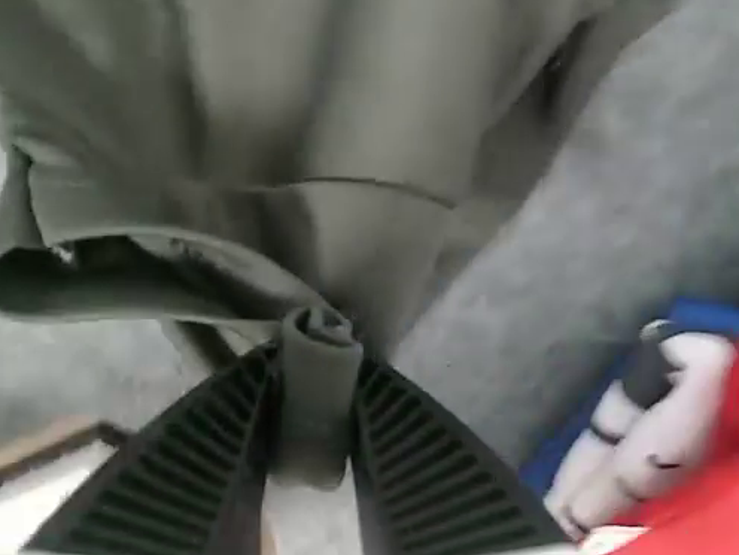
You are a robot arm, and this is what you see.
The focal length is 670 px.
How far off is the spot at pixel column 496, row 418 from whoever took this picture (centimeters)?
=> About 25.6 cm.
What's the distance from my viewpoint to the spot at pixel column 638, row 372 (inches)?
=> About 7.8 in.
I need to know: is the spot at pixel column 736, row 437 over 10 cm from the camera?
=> Yes.
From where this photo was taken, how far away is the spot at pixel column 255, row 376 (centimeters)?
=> About 12.1 cm.
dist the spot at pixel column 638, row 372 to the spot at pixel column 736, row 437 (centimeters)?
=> About 3.1 cm.
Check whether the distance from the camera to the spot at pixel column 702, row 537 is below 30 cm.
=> Yes.
